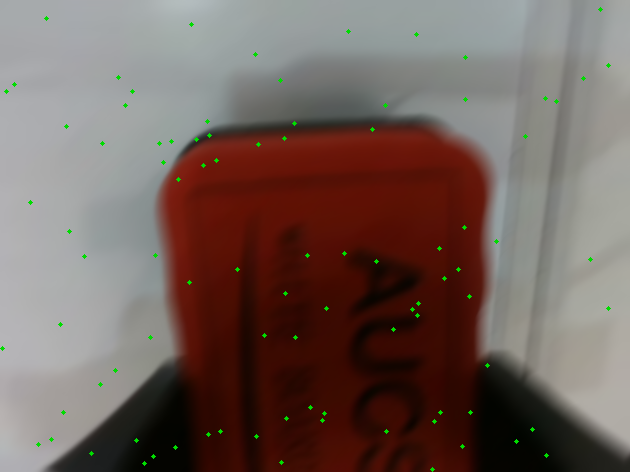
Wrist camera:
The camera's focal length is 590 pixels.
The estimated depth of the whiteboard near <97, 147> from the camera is 14.9 cm.
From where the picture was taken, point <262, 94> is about 14.9 cm away.
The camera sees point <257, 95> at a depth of 14.9 cm.
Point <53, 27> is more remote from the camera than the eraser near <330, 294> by 3.6 cm.
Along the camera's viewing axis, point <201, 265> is 10.1 cm out.
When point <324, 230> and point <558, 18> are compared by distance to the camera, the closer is point <324, 230>.
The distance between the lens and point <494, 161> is 16.3 cm.
